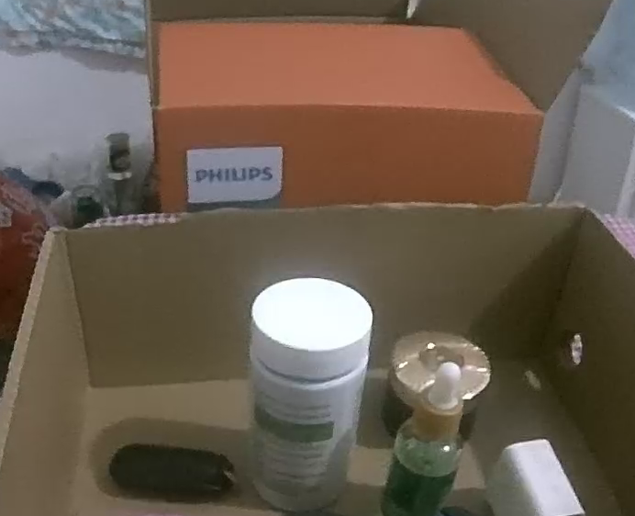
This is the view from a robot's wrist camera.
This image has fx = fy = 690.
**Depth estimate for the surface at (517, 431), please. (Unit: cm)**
38.1

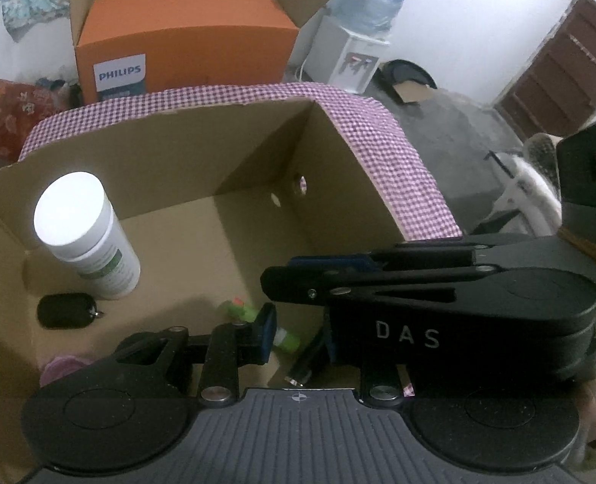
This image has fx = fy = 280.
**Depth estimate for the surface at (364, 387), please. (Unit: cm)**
6.6

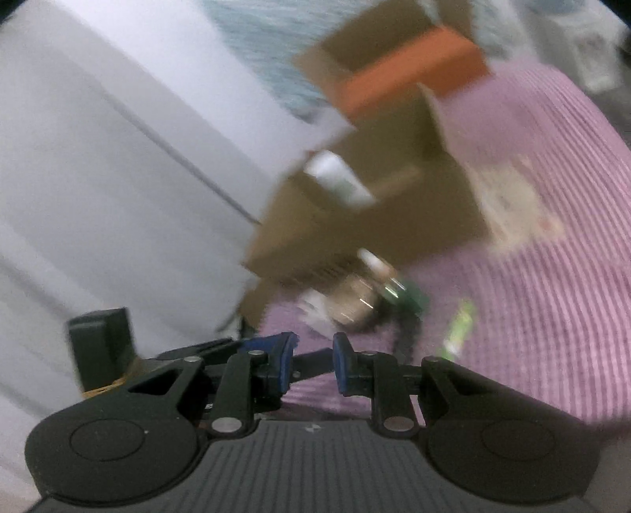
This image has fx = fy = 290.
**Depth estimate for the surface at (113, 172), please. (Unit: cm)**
98.6

